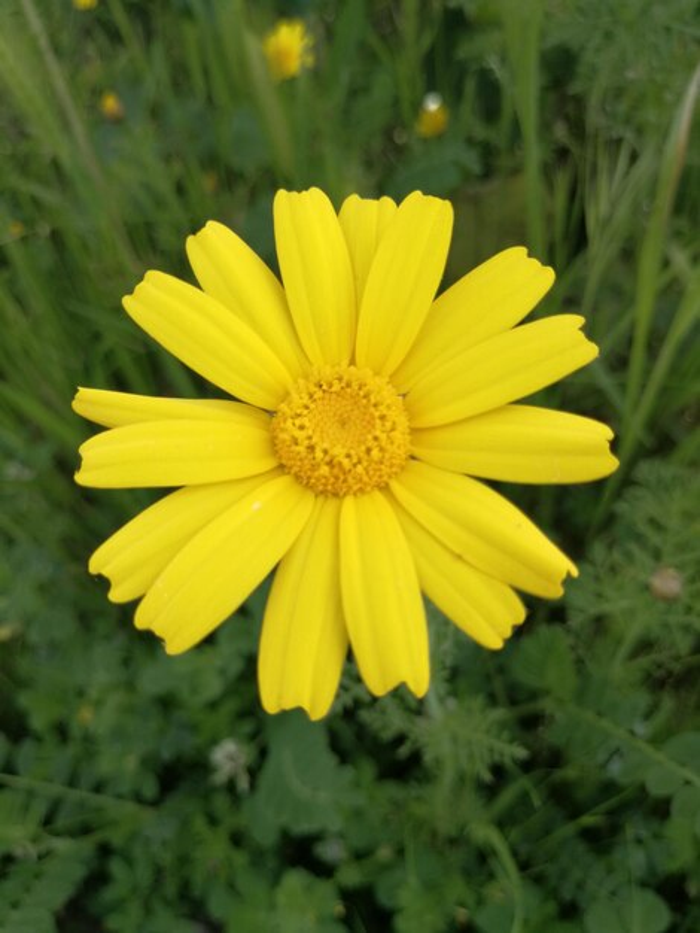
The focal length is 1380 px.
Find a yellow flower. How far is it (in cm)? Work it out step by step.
Position in the image: (341, 444)
Edges: (167, 650), (516, 248)
Size in pixels = sqrt((516 - 167)**2 + (650 - 248)**2) = 532 px
True size ~ 6.1 cm
Depth = focal length * true size / size in pixels = 1380 * 6.1 / 532 = 15.8 cm
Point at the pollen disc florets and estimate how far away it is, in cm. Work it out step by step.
Position in the image: (341, 431)
Edges: (273, 427), (408, 435)
Size in pixels = sqrt((408 - 273)**2 + (435 - 427)**2) = 135 px
True size ~ 1.6 cm
Depth = focal length * true size / size in pixels = 1380 * 1.6 / 135 = 16.4 cm
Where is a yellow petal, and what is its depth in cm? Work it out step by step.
Position in the image: (306, 622)
Edges: (292, 708), (322, 498)
Size in pixels = sqrt((322 - 292)**2 + (708 - 498)**2) = 212 px
True size ~ 2.4 cm
Depth = focal length * true size / size in pixels = 1380 * 2.4 / 212 = 15.6 cm
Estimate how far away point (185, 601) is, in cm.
15.3
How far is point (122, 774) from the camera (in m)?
0.209
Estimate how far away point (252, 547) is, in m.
0.155
